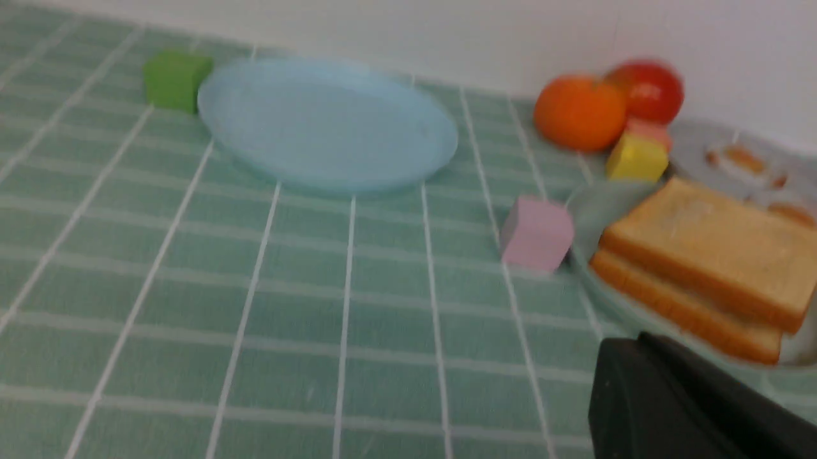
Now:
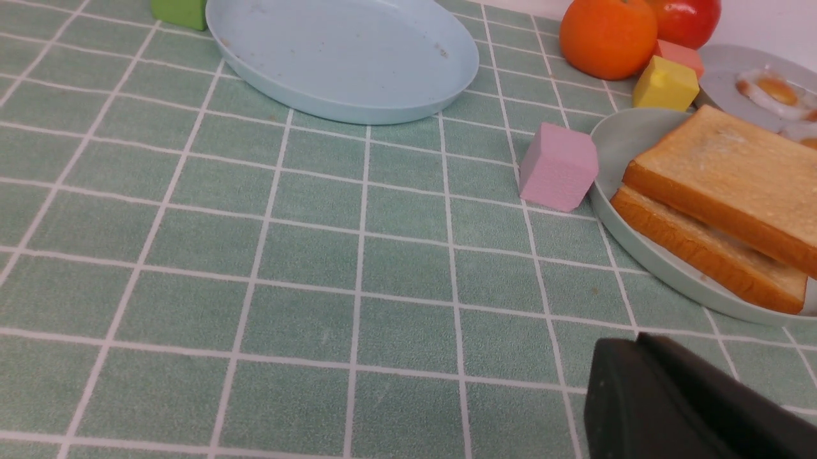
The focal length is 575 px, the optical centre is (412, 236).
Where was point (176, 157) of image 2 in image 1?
[165, 229]
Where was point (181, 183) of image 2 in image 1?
[169, 252]
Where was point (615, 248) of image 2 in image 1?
[595, 306]
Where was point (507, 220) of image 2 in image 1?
[489, 281]
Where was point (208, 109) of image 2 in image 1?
[197, 184]
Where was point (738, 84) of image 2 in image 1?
[707, 155]
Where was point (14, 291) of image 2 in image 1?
[3, 353]
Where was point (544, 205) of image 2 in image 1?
[524, 267]
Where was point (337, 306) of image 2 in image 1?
[323, 362]
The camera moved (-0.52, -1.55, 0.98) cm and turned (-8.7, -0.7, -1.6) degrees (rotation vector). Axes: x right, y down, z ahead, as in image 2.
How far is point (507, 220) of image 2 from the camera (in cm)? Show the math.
In image 1: (489, 281)
Lens distortion: small
Corrected for the turn = (489, 281) rotated by (8.7, 0.7, 1.6) degrees = (496, 196)
Parallax in y = 196 - 220 = -24 px
Pixels from centre = 196 - 236 = -40 px
Depth = (focal length · move down - pixels from centre · move ahead) / parallax = (575 · (-1.55) - (-40) · 0.98) / (-24) = (-891.25 - (-39.2)) / (-24) = -852.05 / (-24) = 35.5 cm
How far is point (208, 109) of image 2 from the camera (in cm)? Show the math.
In image 1: (197, 184)
Lens distortion: small
Corrected for the turn = (197, 184) rotated by (8.7, 0.7, 1.6) degrees = (202, 88)
Parallax in y = 88 - 109 = -21 px
Pixels from centre = 88 - 236 = -148 px
Depth = (focal length · move down - pixels from centre · move ahead) / parallax = (575 · (-1.55) - (-148) · 0.98) / (-21) = (-891.25 - (-145.04)) / (-21) = -746.21 / (-21) = 35.5 cm
